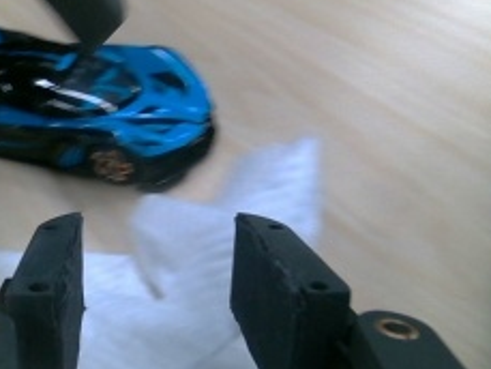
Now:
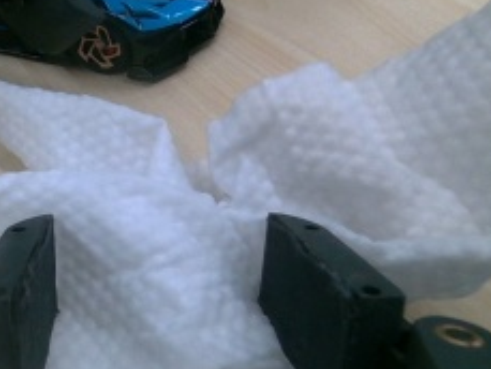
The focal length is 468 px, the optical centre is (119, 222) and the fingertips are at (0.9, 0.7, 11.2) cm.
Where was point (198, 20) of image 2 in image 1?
[194, 143]
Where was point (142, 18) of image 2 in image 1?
[149, 145]
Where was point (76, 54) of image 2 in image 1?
[94, 170]
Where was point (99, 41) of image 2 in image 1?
[115, 161]
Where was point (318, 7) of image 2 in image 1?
[297, 125]
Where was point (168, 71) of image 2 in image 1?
[170, 184]
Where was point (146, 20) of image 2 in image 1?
[152, 147]
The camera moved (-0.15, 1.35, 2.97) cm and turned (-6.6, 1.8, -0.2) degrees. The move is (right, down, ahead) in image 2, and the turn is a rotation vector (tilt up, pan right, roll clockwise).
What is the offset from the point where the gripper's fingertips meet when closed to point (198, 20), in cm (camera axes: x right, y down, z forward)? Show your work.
In image 1: (194, 143)
Lens distortion: small
With the camera's turn undone = (194, 143) rotated by (6.6, -1.8, 0.2) degrees = (181, 87)
Parallax in y = 87 - 20 = 67 px
Pixels from centre = 87 - 222 = -135 px
Depth = (focal length × move down - pixels from centre × move ahead) / parallax = (468 × 1.35 - (-135) × 2.97) / 67 = (631.8 - (-400.95)) / 67 = 1032.75 / 67 = 15.4 cm
Right of the camera = (x - centre x) × depth / focal length = (198 - 119) × 15.4 / 468 = 2.6 cm
Down from the camera = (y - centre y) × depth / focal length = (20 - 222) × 15.4 / 468 = -6.6 cm
From the fingertips = (right, down, depth) - fingertips = (2.6, -6.6, 15.4) - (0.9, 0.7, 11.2) = (1.7, -7.3, 4.2) cm
Between the fingers? no
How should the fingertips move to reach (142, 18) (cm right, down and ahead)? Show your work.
In image 1: (149, 145)
Lens distortion: small
With the camera's turn undone = (149, 145) rotated by (6.6, -1.8, 0.2) degrees = (135, 89)
Parallax in y = 89 - 18 = 71 px
Pixels from centre = 89 - 222 = -133 px
Depth = (focal length × move down - pixels from centre × move ahead) / parallax = (468 × 1.35 - (-133) × 2.97) / 71 = (631.8 - (-395.01)) / 71 = 1026.81 / 71 = 14.5 cm
Right of the camera = (x - centre x) × depth / focal length = (142 - 119) × 14.5 / 468 = 0.7 cm
Down from the camera = (y - centre y) × depth / focal length = (18 - 222) × 14.5 / 468 = -6.3 cm
From the fingertips = (right, down, depth) - fingertips = (0.7, -6.3, 14.5) - (0.9, 0.7, 11.2) = (-0.2, -7.0, 3.3) cm
Between the fingers? no
